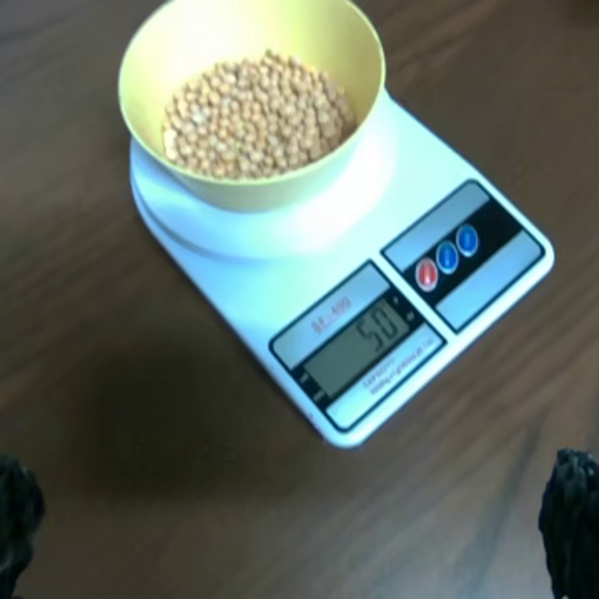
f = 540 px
what correction lines the end effector up with the bowl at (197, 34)? horizontal and vertical
No need to be exact.
=> left by 5cm and up by 7cm
Are the gripper fingertips closer than 40cm to the white kitchen scale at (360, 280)?
=> yes
After a 12cm push forward along its pointing axis, is the end effector still shy of the bowl?
=> yes
